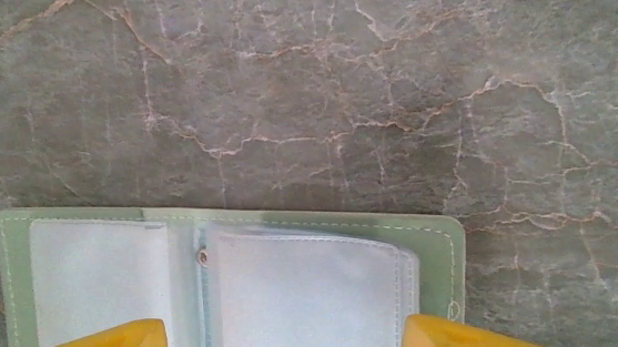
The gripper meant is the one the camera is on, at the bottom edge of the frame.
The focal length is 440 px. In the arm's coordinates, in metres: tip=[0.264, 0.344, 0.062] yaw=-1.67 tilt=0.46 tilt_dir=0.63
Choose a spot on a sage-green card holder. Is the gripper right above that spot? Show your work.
Sage-green card holder: pixel (284, 306)
Going straight down, the gripper lands at: (322, 276)
Gap right in the image ~ -0.011 m
Gap up in the image ~ -0.011 m
Image right, in the arm's axes = (cos(yaw), sin(yaw)) = (cos(-1.67), sin(-1.67)) = (-0.099, -0.995)
Image up, in the arm's axes = (-sin(yaw), cos(yaw)) = (0.995, -0.099)
Move = gap right * image right + gap up * image up = -0.011 * (-0.099, -0.995) + (-0.011) * (0.995, -0.099) = (-0.010, 0.012) m
Goal = tip + move = (0.264, 0.344) + (-0.010, 0.012) = (0.254, 0.356) m
Length of the move = sqrt((-0.010)**2 + 0.012**2) = 0.016 m
Lined up (within 0.02 m)? 0.016 < 0.02, so yes
